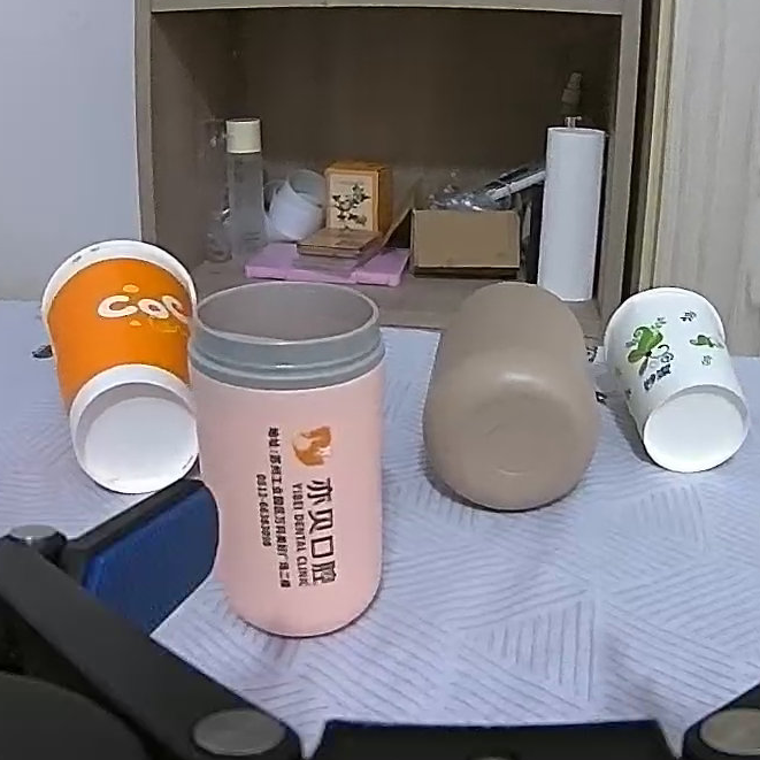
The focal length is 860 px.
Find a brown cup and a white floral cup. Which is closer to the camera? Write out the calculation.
Brown cup: at (509, 404), depth ≈ 34.7 cm
White floral cup: at (674, 382), depth ≈ 39.6 cm
Comparison: 34.7 < 39.6
Answer: brown cup
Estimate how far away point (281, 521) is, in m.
0.25
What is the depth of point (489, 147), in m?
1.08
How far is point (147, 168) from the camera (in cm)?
82.9
